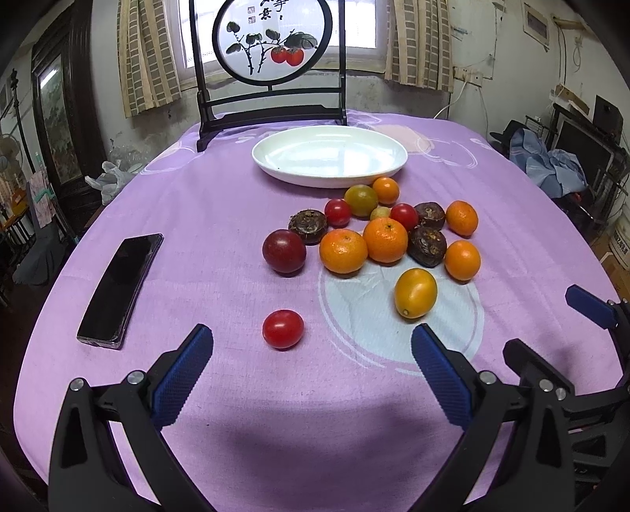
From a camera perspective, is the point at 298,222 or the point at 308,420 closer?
the point at 308,420

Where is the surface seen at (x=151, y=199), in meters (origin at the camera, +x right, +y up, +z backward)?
(-0.268, 0.101, -0.333)

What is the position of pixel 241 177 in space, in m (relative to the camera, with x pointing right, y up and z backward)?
(-0.112, 0.131, -0.361)

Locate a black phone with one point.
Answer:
[121, 290]

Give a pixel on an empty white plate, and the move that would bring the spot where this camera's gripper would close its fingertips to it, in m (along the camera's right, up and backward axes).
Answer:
(330, 156), offset (0.034, 0.218, -0.271)

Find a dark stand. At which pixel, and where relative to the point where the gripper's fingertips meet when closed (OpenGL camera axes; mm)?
(272, 59), offset (-88, 486, -273)

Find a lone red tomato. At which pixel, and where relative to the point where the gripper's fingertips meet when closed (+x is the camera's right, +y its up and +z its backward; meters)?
(283, 329), offset (-0.019, -0.014, -0.031)

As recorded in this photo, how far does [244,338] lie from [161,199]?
0.291m

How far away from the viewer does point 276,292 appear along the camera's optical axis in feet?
0.688

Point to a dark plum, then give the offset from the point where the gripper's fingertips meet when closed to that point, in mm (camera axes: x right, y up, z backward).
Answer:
(284,251), offset (-23, 42, -75)

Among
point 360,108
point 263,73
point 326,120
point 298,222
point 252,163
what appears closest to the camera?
point 298,222

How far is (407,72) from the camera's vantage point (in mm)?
696

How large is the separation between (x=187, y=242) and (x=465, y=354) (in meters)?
0.304

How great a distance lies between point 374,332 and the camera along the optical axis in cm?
17.8

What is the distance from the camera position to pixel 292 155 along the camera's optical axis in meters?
0.407

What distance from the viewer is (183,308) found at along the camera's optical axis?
198 millimetres

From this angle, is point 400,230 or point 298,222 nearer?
point 400,230

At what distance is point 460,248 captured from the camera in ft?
0.649

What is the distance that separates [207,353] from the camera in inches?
4.04

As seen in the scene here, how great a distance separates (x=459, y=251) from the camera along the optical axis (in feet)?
0.647

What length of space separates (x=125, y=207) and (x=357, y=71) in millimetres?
1109

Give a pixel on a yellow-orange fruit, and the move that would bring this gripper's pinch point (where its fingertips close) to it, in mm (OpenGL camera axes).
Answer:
(415, 292), offset (79, 10, -38)

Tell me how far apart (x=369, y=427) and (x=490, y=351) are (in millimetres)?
121
